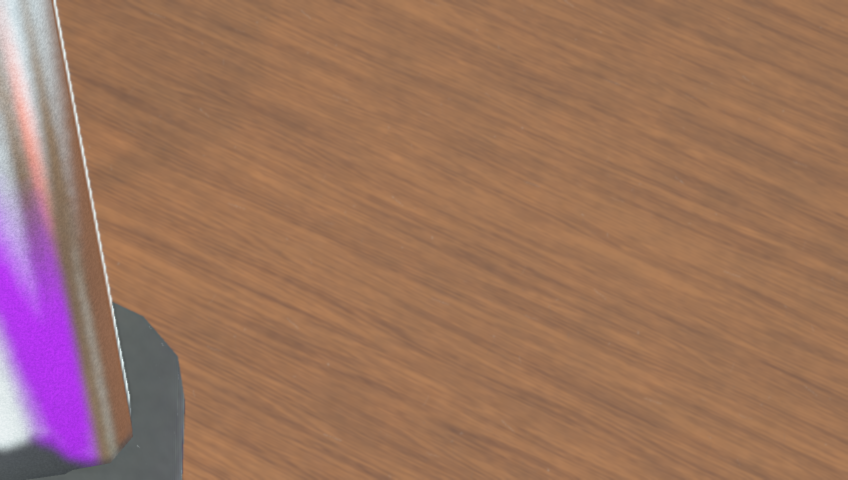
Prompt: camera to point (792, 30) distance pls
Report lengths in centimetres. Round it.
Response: Close to 292 cm.

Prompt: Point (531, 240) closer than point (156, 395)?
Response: No

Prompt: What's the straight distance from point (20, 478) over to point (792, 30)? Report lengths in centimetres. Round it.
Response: About 237 cm apart.

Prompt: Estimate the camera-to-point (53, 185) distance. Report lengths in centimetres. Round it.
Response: The camera is 60 cm from point (53, 185).

